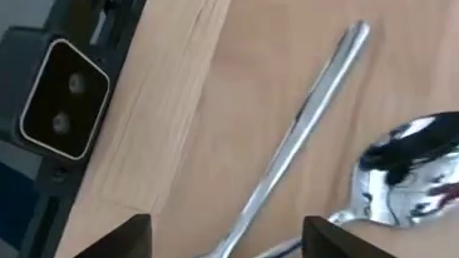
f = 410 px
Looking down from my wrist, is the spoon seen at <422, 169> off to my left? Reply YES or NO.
NO
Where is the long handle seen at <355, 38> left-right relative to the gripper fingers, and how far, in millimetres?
That's 58 millimetres to the right.
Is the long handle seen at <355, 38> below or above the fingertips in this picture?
The long handle seen at <355, 38> appears above the fingertips in the picture.
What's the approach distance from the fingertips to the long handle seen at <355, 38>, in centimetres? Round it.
Estimated 8 centimetres.
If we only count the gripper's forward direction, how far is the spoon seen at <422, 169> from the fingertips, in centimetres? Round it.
About 4 centimetres.
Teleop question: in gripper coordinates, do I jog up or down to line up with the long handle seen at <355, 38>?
The gripper should go up.
